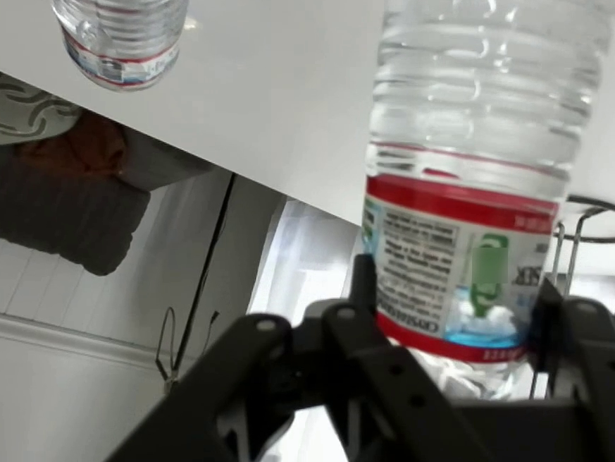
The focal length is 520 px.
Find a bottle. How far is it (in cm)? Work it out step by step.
Position in the image: (492, 48)
Edge pixels: (370, 134), (568, 182)
Size in the image = sqrt((568 - 370)**2 + (182 - 134)**2) = 204 px
True size ~ 5.5 cm
Distance from the camera = focal length * true size / size in the image = 520 * 5.5 / 204 = 14.0 cm
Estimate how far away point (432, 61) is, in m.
0.134
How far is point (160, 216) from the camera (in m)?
1.907
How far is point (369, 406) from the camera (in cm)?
9.3
